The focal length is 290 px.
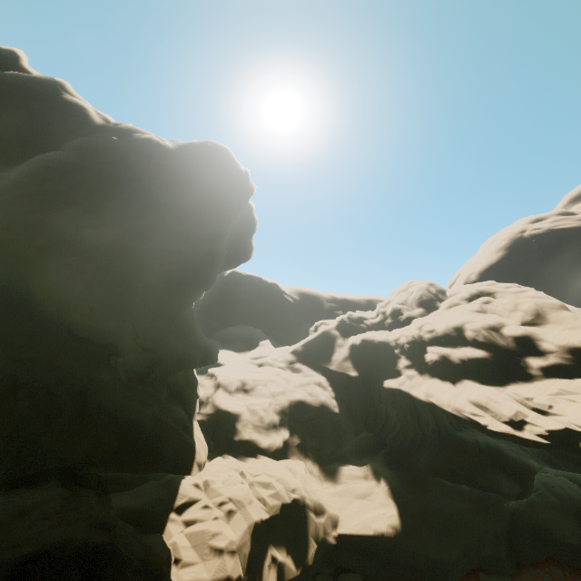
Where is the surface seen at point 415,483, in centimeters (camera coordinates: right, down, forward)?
(1092, 1687, 2541)

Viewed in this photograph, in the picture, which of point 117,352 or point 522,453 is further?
point 522,453

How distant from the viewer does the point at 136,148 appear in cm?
1972

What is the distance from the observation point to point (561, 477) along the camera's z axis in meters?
31.4

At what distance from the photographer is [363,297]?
261 feet

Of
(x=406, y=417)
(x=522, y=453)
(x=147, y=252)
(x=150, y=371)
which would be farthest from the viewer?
(x=406, y=417)

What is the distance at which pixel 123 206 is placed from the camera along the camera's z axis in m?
16.9

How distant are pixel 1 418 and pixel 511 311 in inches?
1427

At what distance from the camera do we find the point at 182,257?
65.4ft

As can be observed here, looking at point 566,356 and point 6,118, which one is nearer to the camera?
point 6,118

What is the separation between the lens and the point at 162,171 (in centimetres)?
1989

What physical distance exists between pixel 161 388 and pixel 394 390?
2280cm

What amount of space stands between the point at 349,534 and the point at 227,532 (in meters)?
9.44

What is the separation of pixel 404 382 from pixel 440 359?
432cm

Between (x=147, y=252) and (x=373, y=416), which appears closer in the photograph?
(x=147, y=252)

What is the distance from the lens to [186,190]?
1964cm

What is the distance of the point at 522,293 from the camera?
2947 centimetres

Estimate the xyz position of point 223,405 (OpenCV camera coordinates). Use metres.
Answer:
(-6.04, 10.39, 26.28)

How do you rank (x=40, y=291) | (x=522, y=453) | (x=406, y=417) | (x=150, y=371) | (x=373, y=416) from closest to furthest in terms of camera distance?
(x=40, y=291) → (x=150, y=371) → (x=522, y=453) → (x=406, y=417) → (x=373, y=416)

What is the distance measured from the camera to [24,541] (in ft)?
24.0

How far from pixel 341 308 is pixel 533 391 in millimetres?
53872

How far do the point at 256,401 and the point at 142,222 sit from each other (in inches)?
754

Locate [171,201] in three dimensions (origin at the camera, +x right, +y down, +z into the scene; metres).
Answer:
(-7.82, -5.80, 19.03)
